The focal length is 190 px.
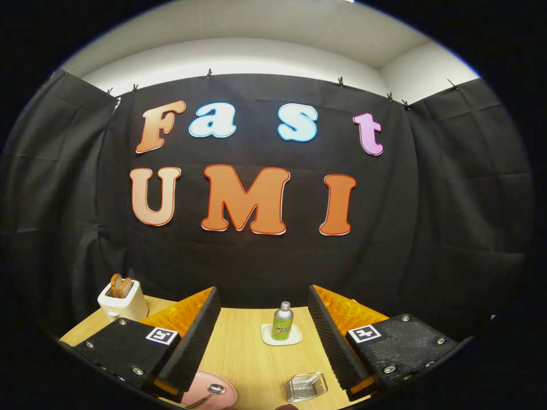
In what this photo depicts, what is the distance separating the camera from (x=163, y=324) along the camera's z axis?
0.07m

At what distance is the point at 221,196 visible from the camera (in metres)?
0.78

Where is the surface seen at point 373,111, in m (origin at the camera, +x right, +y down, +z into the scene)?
(0.583, -0.626, 0.836)

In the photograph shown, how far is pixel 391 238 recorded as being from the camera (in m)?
0.84

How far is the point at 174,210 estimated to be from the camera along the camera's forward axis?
0.77 m

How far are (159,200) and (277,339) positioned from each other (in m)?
0.83

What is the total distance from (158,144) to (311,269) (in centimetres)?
103.4

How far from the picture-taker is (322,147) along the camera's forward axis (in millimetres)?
814

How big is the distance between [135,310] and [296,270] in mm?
715

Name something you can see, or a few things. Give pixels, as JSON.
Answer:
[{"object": "wire cutlery holder", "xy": [306, 386]}, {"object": "shiny spoon", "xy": [212, 390]}]

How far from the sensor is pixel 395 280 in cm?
84.4

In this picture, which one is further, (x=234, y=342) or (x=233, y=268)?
(x=233, y=268)

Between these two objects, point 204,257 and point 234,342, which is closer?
point 234,342

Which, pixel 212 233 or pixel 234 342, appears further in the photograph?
pixel 212 233

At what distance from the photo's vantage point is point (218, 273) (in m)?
0.80

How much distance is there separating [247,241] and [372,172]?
723 mm

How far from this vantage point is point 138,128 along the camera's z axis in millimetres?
741

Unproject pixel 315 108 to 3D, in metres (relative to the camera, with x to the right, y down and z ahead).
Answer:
(0.217, -0.562, 0.812)
